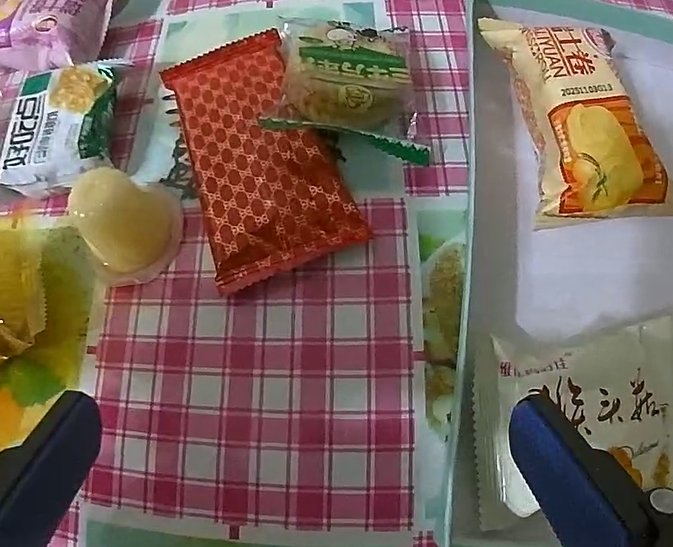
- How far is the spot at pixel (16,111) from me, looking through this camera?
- about 19.4 centimeters
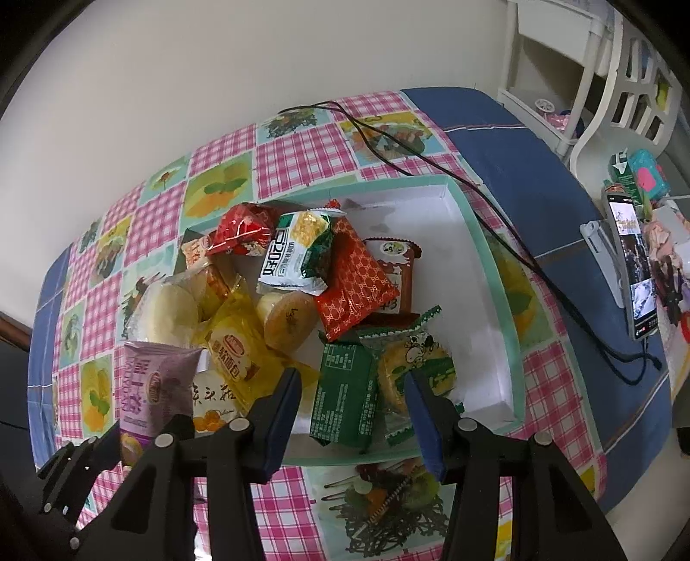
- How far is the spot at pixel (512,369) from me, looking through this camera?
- about 16.4 centimeters
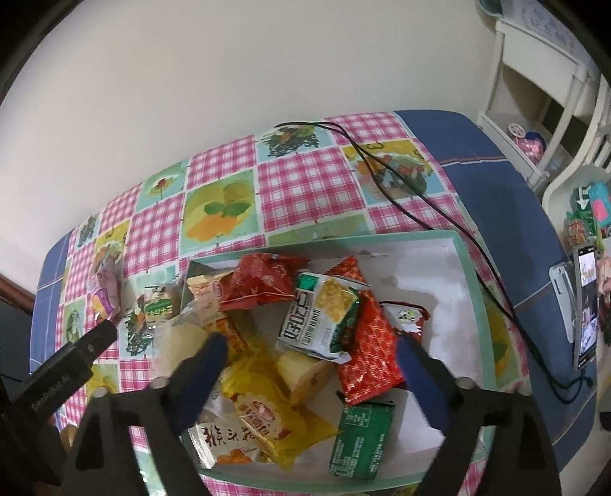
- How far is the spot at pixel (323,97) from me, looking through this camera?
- about 32.5 centimeters
